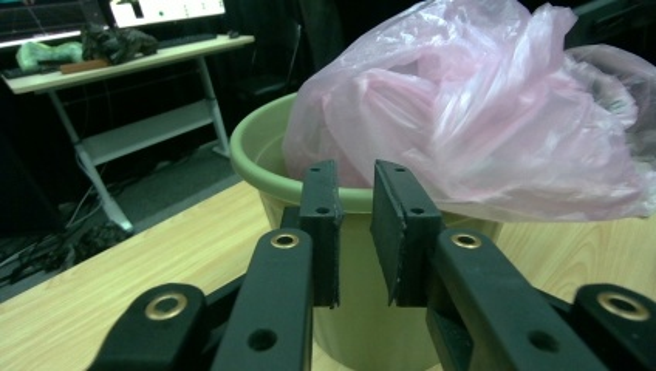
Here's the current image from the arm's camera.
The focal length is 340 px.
Could you work out the distance between pixel 110,42 and the bag at 466,116 (feet)? Use a full sentence. Answer: distance from pixel 110,42 to the bag at 466,116 is roughly 5.1 ft
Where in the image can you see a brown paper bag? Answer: I can't spot any brown paper bag.
is pixel 70,84 closer than 10 ft to the camera Answer: yes
Length of the straight line joining pixel 198,122 and pixel 420,220 (feet)? Use a full sentence. Answer: The distance of pixel 198,122 from pixel 420,220 is about 7.1 ft.
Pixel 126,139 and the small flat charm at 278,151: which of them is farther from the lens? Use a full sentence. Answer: The camera can't see the small flat charm from here.
